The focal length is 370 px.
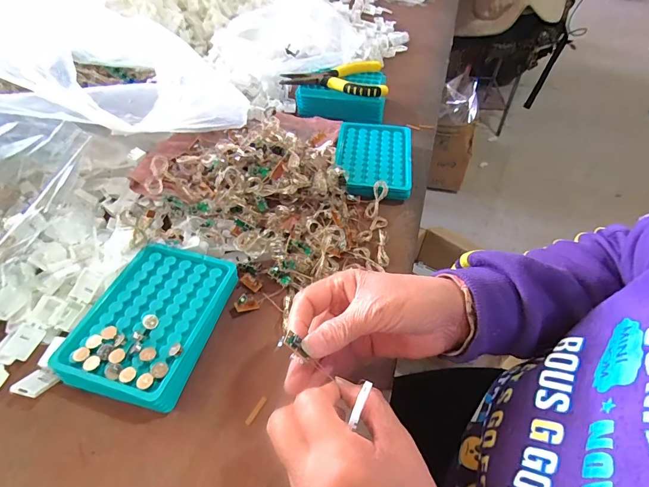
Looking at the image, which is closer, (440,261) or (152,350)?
(152,350)

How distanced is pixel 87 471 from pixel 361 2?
1.043 m

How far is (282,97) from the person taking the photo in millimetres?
604

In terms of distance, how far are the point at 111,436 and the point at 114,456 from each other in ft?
0.049

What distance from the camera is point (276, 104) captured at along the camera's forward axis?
0.576 meters

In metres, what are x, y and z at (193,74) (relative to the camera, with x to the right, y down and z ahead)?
(-0.158, -0.204, 0.445)

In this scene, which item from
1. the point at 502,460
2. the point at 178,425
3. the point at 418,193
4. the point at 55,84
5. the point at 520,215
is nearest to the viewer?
the point at 502,460

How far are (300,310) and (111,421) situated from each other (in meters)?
0.174

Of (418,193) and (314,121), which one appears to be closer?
(418,193)

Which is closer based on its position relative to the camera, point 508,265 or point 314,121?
point 508,265

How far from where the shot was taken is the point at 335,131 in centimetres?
53.4

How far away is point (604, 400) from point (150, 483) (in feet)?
0.957

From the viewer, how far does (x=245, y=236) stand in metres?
0.364

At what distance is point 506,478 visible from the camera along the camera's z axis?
0.231 metres

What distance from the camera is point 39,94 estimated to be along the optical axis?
31.4cm

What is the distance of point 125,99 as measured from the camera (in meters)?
0.357

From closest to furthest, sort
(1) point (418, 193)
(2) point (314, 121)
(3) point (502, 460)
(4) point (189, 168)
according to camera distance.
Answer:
1. (3) point (502, 460)
2. (4) point (189, 168)
3. (1) point (418, 193)
4. (2) point (314, 121)

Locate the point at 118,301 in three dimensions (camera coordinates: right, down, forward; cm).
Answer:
(-17.7, 5.0, 31.7)

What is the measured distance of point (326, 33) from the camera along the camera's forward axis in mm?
633

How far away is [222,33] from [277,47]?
9.2 cm

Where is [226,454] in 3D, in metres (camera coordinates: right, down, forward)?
(-0.070, 0.150, 0.263)

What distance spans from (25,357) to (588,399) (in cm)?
41.5

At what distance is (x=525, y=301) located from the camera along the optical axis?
27.2 cm
